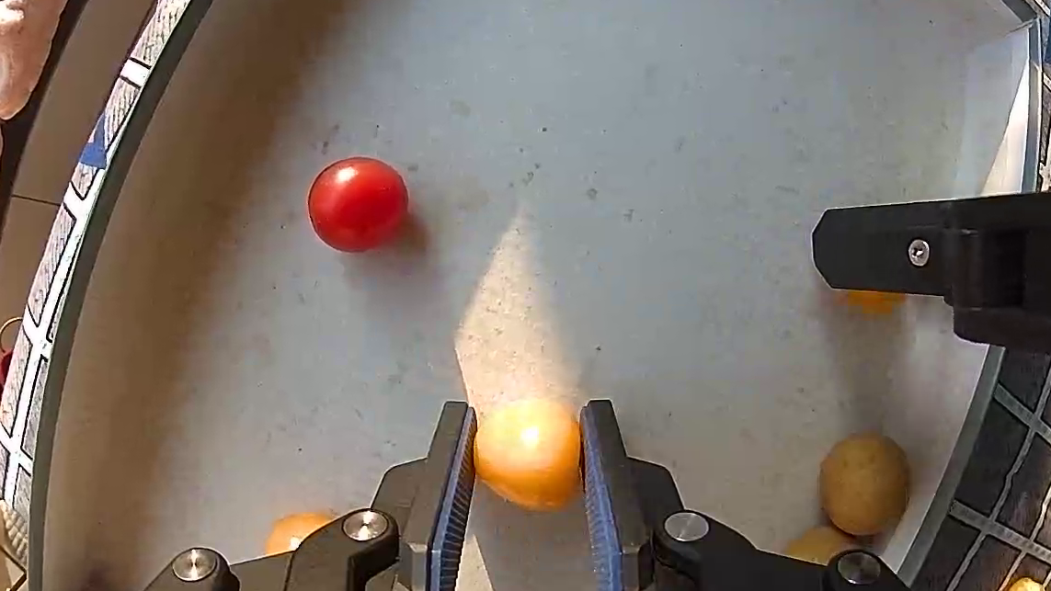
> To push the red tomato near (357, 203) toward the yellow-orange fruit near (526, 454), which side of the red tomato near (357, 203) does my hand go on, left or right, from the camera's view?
Left
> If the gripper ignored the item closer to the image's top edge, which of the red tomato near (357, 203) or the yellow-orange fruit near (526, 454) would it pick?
The yellow-orange fruit
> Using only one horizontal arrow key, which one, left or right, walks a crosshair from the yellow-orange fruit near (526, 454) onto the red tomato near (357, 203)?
Left
